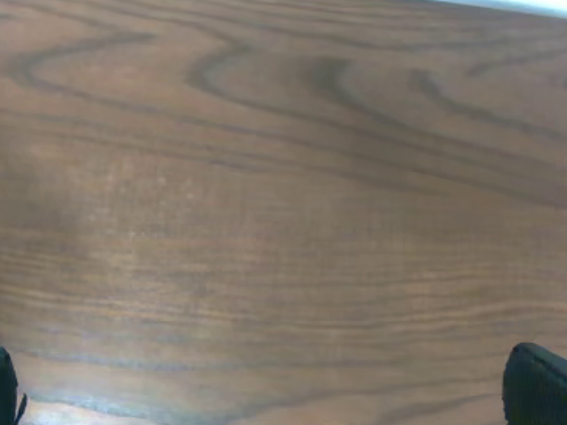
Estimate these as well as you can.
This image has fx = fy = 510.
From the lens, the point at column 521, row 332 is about 357 mm away.
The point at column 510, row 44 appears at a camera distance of 407 mm.
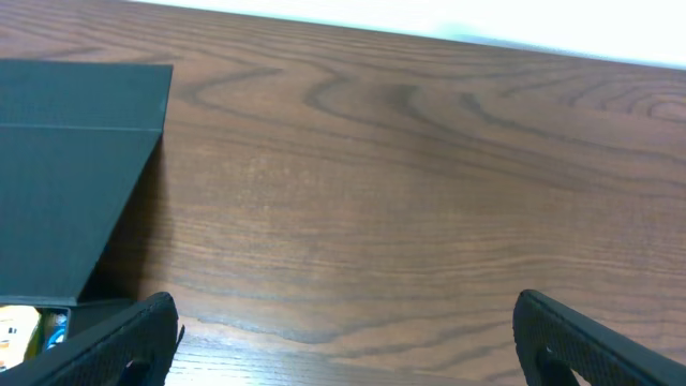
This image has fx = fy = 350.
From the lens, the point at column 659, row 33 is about 389 mm away.
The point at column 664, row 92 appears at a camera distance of 388 mm.
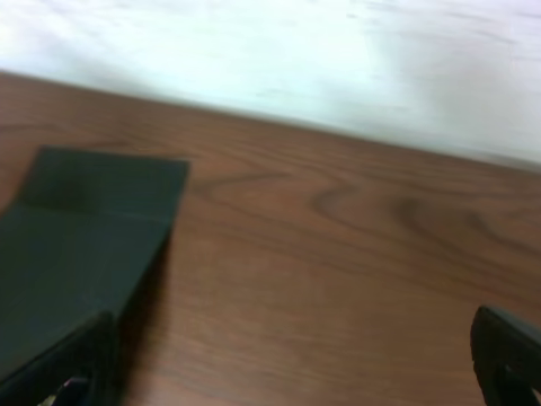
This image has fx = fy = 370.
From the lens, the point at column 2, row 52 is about 519 mm away.
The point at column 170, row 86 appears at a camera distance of 487 mm.
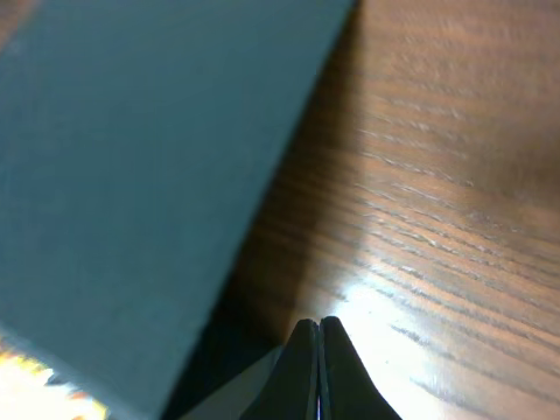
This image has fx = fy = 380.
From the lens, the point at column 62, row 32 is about 214 mm away.
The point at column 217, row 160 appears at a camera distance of 145 mm.
